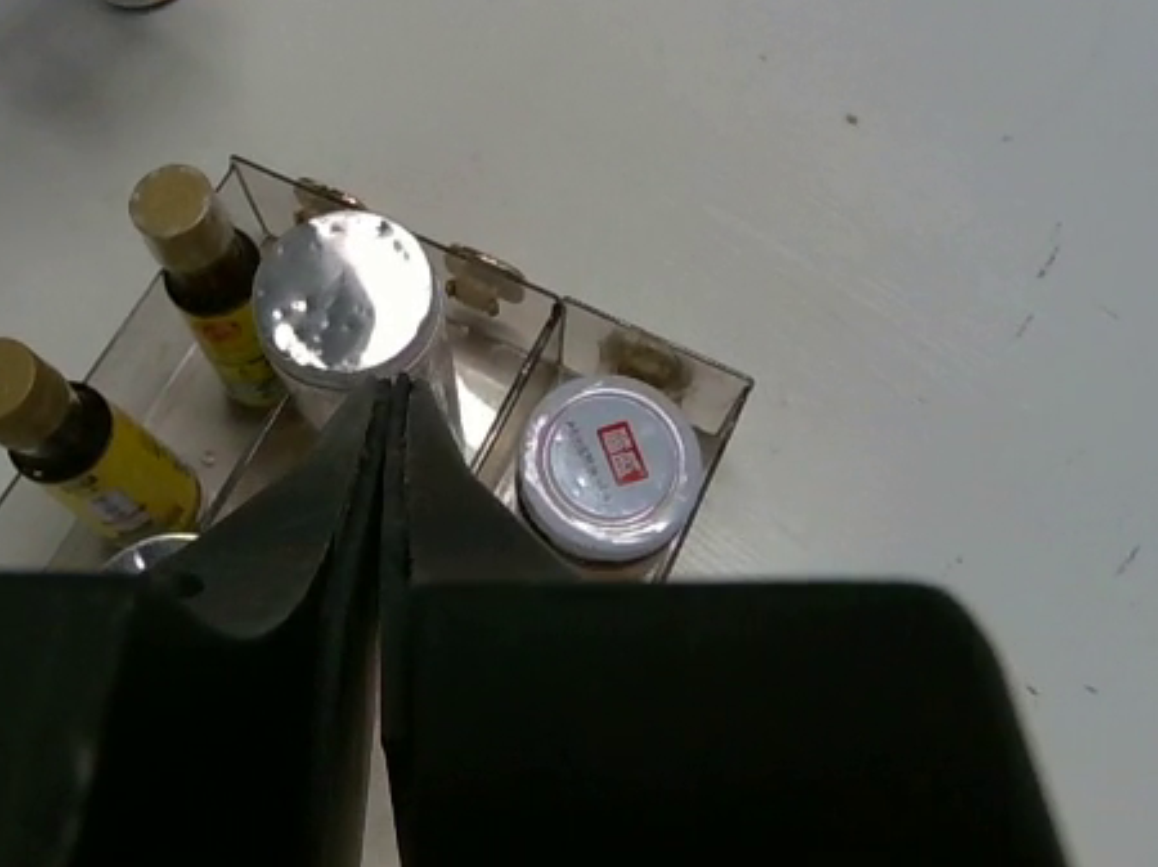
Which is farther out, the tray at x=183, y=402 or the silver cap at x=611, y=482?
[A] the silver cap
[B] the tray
B
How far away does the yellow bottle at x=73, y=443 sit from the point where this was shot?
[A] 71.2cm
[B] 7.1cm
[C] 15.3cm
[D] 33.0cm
D
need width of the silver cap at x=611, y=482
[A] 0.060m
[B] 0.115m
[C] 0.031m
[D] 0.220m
A
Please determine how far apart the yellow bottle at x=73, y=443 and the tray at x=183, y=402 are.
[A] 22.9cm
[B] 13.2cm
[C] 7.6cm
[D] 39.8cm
B
